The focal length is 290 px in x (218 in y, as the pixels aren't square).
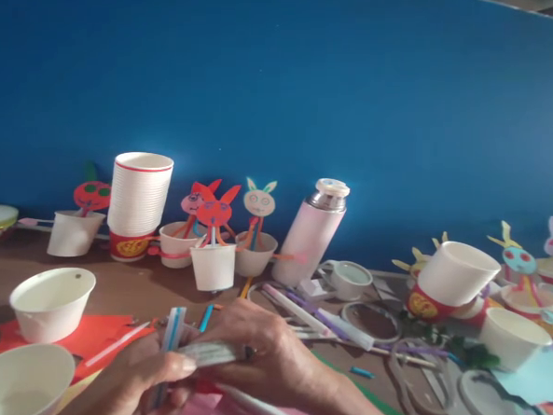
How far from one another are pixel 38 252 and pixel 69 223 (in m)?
0.10

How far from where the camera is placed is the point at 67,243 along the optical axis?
17.02 inches

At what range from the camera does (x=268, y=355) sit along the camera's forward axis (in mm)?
264

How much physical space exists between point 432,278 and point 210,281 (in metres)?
0.32

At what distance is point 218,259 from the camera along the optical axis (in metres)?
0.45

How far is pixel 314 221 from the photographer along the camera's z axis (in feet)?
1.43

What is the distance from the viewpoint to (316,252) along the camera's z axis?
0.47 metres

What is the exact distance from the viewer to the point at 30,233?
465 millimetres

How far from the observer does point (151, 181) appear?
394mm

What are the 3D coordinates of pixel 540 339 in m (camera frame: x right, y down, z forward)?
(0.339, 0.218, 0.433)

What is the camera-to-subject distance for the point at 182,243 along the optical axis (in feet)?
1.53

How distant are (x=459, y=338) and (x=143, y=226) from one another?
509 mm

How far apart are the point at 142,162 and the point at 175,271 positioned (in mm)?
235

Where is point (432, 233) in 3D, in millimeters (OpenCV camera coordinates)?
(288, 60, 568)

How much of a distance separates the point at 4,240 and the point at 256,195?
38.7cm

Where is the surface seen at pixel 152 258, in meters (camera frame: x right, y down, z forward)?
(-0.202, 0.106, 0.503)

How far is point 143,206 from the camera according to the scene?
0.41 meters
